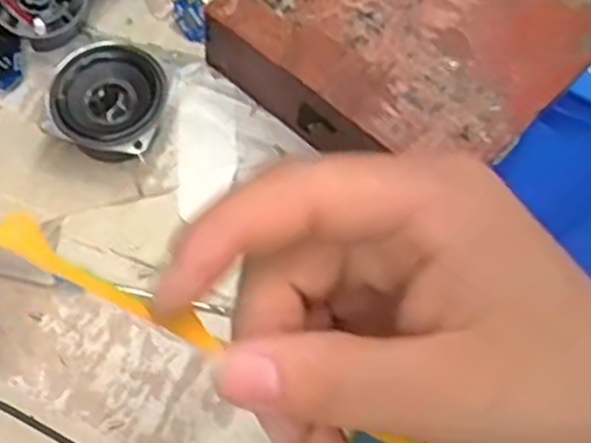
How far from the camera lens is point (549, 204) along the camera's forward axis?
1.657 ft

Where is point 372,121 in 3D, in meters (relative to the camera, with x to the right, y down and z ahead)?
(0.031, -0.042, 0.320)

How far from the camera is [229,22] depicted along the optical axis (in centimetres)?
34.1

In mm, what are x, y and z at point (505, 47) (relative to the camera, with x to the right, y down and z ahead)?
(88, -75, 343)

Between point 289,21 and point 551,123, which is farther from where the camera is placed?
point 551,123

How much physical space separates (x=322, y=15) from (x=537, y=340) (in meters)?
0.23

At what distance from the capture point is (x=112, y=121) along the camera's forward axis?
332 mm

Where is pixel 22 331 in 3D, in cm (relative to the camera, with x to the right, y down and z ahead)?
(-12.3, 4.9, 30.1)

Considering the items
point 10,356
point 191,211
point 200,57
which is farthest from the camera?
point 200,57

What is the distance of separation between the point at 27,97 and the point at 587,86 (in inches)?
11.48

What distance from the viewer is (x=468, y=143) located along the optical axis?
32.0 cm

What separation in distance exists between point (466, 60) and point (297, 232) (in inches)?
8.52

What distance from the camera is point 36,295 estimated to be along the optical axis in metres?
0.31

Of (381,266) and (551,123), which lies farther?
(551,123)

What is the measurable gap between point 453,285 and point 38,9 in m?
0.29

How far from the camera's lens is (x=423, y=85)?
0.33 m

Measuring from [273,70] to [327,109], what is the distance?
3.3 cm

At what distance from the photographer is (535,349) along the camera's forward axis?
15.2 centimetres

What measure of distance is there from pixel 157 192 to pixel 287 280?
18.9 centimetres

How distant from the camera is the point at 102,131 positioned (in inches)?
12.82

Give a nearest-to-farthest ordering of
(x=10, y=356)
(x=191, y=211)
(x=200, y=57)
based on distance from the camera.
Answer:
1. (x=10, y=356)
2. (x=191, y=211)
3. (x=200, y=57)

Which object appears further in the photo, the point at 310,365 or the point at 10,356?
the point at 10,356

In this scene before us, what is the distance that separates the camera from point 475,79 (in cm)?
33.0
